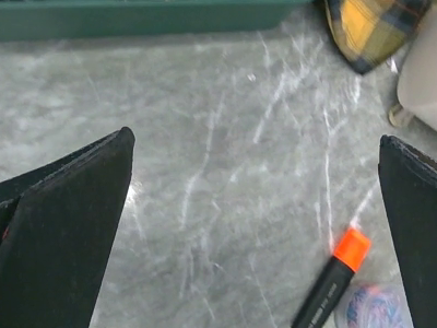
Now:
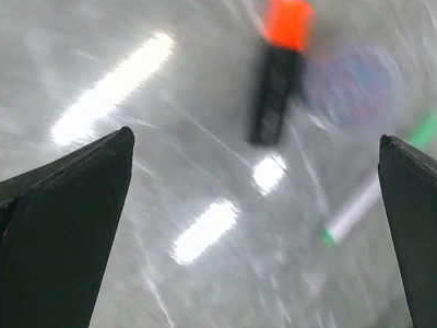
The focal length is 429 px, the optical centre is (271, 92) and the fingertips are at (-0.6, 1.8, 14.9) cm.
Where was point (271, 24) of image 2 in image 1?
[339, 242]
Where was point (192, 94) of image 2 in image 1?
[269, 270]
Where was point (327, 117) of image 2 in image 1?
out of view
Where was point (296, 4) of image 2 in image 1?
[364, 240]
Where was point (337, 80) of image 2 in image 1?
[370, 309]
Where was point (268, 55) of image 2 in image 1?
[329, 262]
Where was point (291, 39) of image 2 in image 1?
[351, 262]
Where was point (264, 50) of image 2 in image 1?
[328, 259]
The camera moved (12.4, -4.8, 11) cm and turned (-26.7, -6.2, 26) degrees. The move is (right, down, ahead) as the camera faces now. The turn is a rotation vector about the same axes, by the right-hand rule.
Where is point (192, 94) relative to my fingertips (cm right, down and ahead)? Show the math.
Same point in image 1: (269, 270)
Lens distortion: small
With the camera's turn undone = (269, 270) rotated by (26.7, 6.2, -26) degrees = (344, 42)
Shift in x = 344 - 192 = 152 px
Pixels from centre = 344 - 271 = 73 px
Depth = (focal length × move right - pixels from centre × move ahead) / shift = (429 × 12.4 - 73 × 11) / 152 = (5319.6 - 803) / 152 = 4516.6 / 152 = 29.7 cm
Right of the camera = (x - centre x) × depth / focal length = (192 - 271) × 29.7 / 429 = -5.5 cm
Down from the camera = (y - centre y) × depth / focal length = (94 - 92) × 29.7 / 429 = 0.1 cm
From the fingertips = (right, down, depth) - fingertips = (-5.5, 0.1, 29.7) - (-0.6, 1.8, 14.9) = (-4.9, -1.7, 14.8) cm
Between the fingers? no
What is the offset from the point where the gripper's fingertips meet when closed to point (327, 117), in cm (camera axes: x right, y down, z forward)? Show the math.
Same point in image 1: out of view, so can't triangulate
Depth ≈ 30.3 cm
Right of the camera = (x - centre x) × depth / focal length = (327 - 271) × 30.3 / 429 = 4.0 cm
Down from the camera = (y - centre y) × depth / focal length = (117 - 92) × 30.3 / 429 = 1.8 cm
From the fingertips = (right, down, depth) - fingertips = (4.0, 1.8, 30.3) - (-0.6, 1.8, 14.9) = (4.6, 0.0, 15.4) cm
Between the fingers? no
